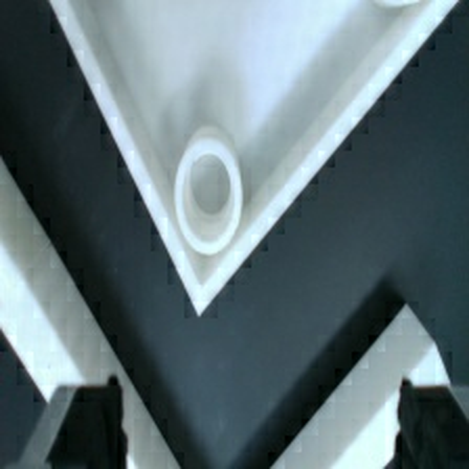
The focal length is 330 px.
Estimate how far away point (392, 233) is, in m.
0.196
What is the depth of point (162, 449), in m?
0.201
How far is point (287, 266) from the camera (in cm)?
19.7
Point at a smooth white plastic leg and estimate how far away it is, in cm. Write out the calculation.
Location: (208, 233)
Edges: (174, 191), (241, 191)
Size in pixels = 241 - 174 = 67 px
Actual size ≈ 3.2 cm
Depth = focal length · actual size / size in pixels = 330 · 3.2 / 67 = 15.8 cm
